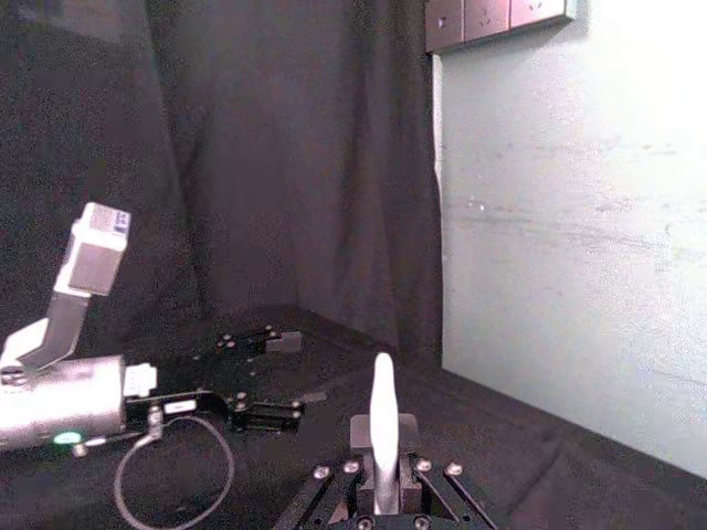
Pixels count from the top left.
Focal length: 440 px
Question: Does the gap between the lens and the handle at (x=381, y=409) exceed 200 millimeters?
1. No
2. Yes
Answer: 1

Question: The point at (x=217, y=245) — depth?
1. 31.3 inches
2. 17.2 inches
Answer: 1

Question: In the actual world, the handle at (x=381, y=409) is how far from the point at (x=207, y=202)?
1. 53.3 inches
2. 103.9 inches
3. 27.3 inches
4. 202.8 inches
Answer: 3

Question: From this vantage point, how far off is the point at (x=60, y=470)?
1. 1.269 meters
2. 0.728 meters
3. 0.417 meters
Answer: 3

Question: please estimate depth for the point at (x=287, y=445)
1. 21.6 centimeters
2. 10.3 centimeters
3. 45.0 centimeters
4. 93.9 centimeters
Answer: 3

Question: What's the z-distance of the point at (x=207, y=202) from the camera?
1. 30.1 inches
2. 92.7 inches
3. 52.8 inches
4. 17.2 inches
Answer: 1

